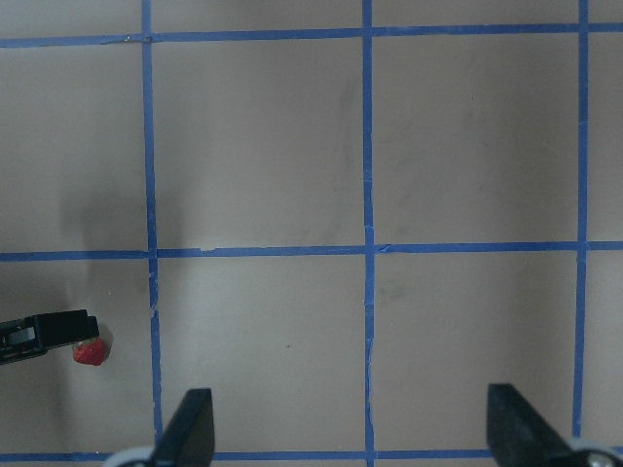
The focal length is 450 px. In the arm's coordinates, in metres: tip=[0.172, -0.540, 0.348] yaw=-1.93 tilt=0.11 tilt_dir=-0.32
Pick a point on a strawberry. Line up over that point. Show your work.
Strawberry: at (90, 352)
Where the gripper would land: (329, 288)
Gap right in the image ≈ -0.259 m
Gap up in the image ≈ -0.062 m
Image right, in the arm's axes = (cos(yaw), sin(yaw)) = (cos(-1.93), sin(-1.93)) = (-0.352, -0.936)
Image up, in the arm's axes = (-sin(yaw), cos(yaw)) = (0.936, -0.352)
Move = gap right × image right + gap up × image up = -0.259 × (-0.352, -0.936) + (-0.062) × (0.936, -0.352) = (0.033, 0.264) m
Goal = tip + move = (0.172, -0.540) + (0.033, 0.264) = (0.205, -0.276) m
Distance to move = √(0.033² + 0.264²) = 0.266 m
Already lined up (within 0.02 m)? 0.266 ≥ 0.02, so no
